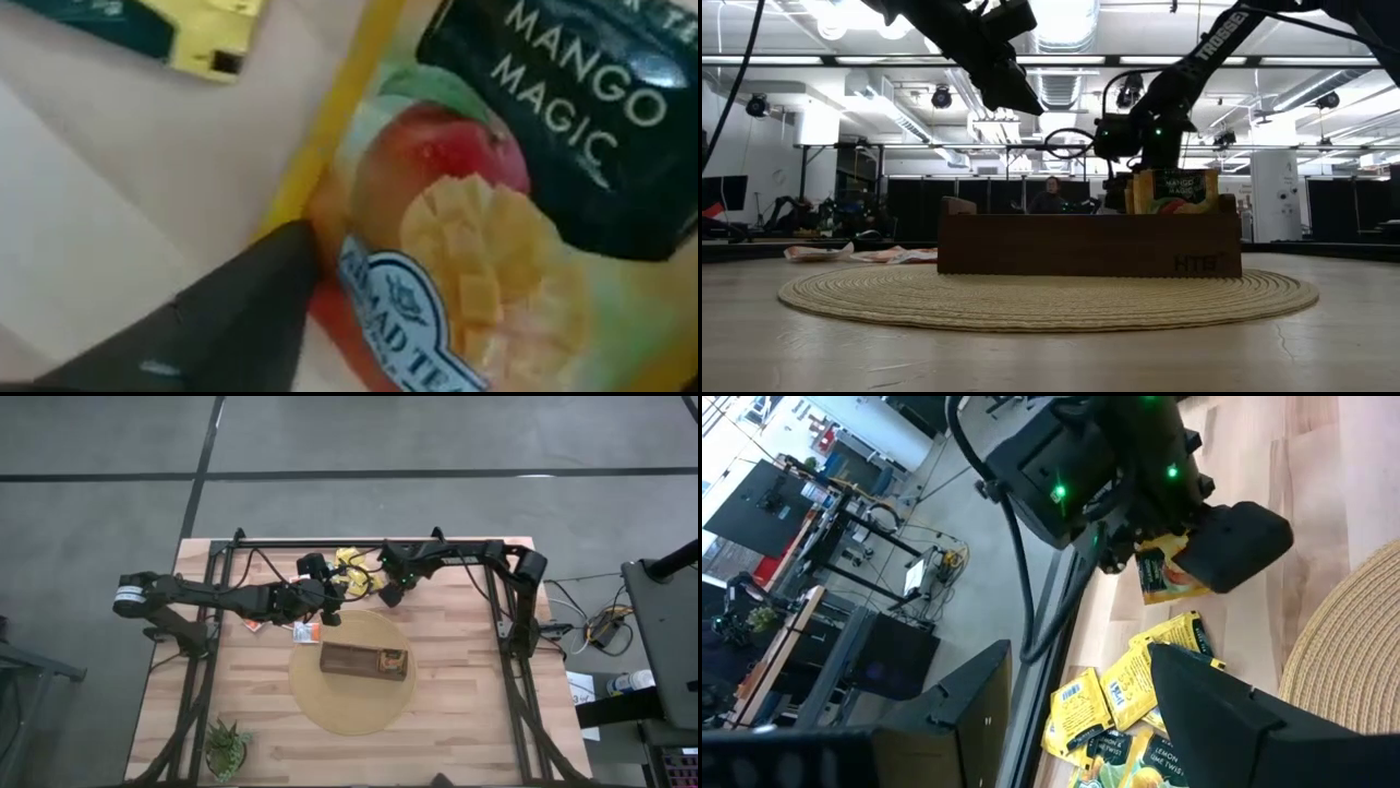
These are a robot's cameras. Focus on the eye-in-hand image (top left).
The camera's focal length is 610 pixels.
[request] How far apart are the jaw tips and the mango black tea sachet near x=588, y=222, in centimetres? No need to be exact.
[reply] 5
